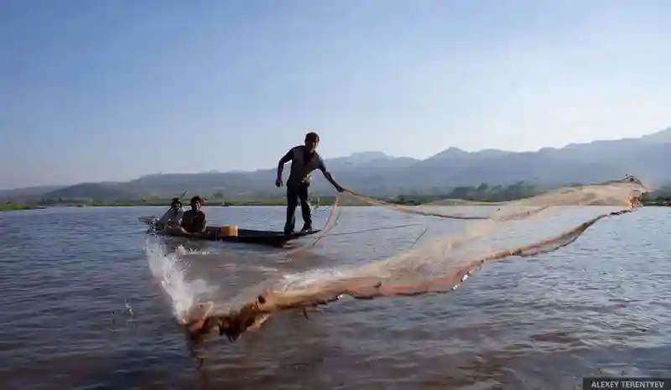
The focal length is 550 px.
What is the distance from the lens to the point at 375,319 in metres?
6.93

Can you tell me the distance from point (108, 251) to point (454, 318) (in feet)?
37.2

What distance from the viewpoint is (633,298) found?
8328 millimetres

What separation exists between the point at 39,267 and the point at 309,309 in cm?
774

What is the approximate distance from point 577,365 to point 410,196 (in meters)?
10.9

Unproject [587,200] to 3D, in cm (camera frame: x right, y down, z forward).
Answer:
(409, 8, 888)

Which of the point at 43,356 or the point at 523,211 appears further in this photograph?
the point at 523,211

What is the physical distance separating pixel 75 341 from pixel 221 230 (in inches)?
267

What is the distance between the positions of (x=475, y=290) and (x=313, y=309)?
2.90 m

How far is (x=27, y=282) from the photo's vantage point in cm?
1016

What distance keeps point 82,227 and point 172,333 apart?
73.1ft

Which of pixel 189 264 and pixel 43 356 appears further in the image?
pixel 189 264

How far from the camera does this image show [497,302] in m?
7.99

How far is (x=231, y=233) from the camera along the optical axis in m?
12.9

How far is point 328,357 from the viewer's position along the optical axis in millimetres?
5594

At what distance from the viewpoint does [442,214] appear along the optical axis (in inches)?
363

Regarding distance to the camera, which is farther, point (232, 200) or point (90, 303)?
point (232, 200)

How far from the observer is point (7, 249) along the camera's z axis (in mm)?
16250

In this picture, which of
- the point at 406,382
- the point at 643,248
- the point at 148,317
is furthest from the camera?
the point at 643,248

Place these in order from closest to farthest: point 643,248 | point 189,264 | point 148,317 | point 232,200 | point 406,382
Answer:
point 406,382
point 148,317
point 189,264
point 643,248
point 232,200

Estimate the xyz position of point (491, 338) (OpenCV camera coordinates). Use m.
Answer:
(1.78, 1.63, 6.22)

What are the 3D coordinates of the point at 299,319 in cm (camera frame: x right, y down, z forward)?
(-45, 159, 696)

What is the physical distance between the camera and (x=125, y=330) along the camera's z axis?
657cm
